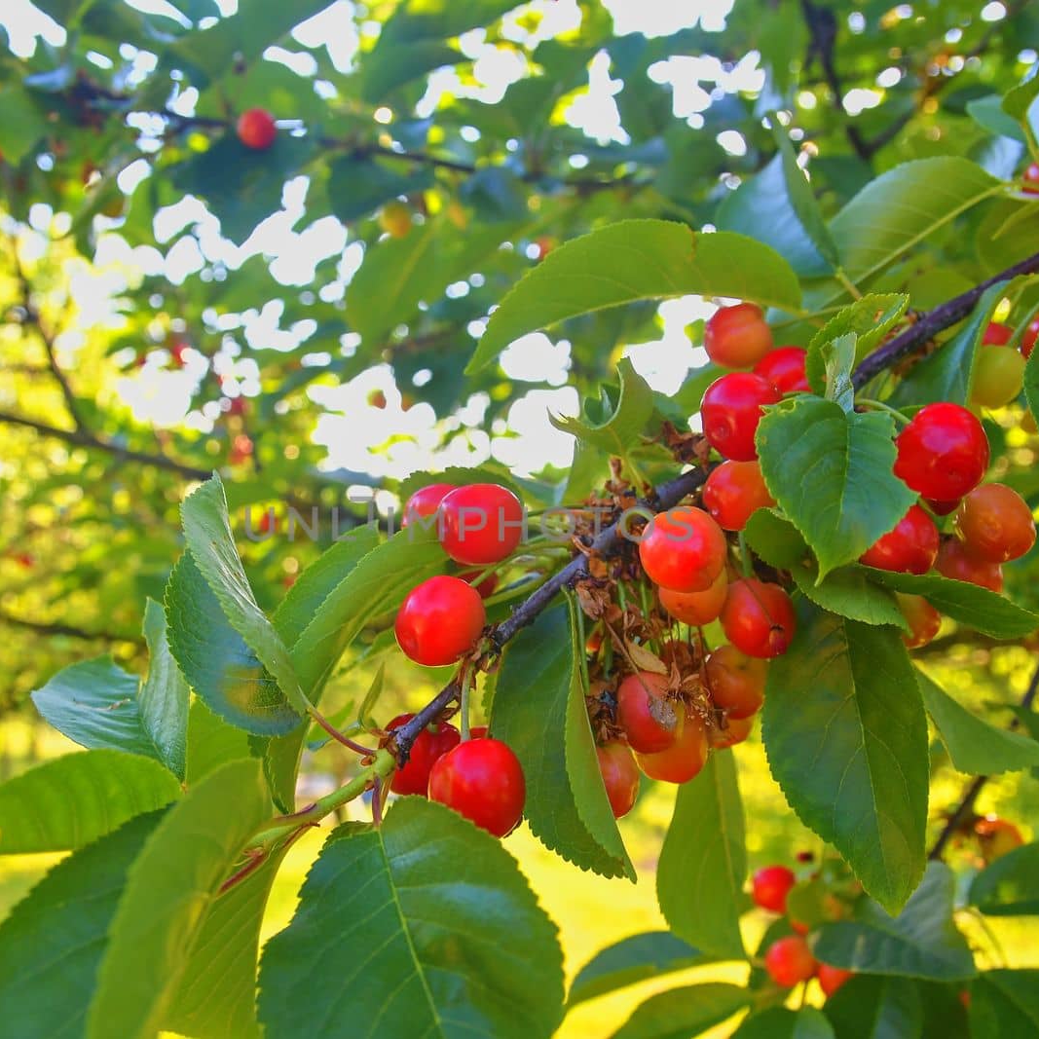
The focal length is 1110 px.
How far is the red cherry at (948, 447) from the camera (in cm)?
22.5
